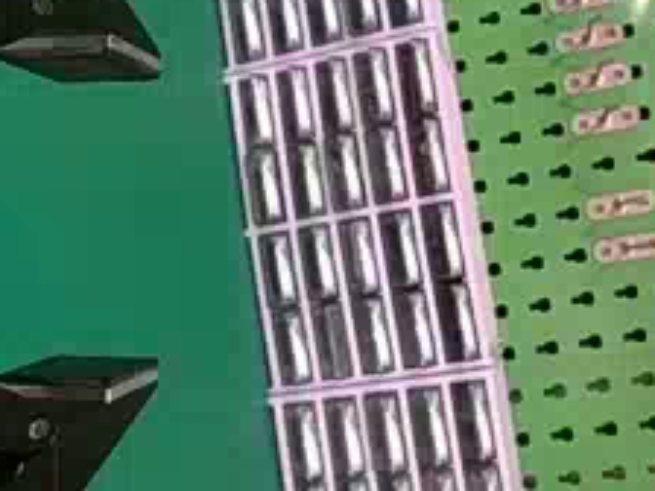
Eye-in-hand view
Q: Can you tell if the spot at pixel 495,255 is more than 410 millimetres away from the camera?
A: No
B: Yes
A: B
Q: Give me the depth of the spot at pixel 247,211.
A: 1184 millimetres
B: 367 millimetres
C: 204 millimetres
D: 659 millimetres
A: D
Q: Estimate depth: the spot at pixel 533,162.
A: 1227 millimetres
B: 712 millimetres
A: B
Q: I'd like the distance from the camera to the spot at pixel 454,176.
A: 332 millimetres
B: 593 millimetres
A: B
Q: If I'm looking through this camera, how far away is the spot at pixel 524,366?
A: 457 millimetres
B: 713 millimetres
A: B
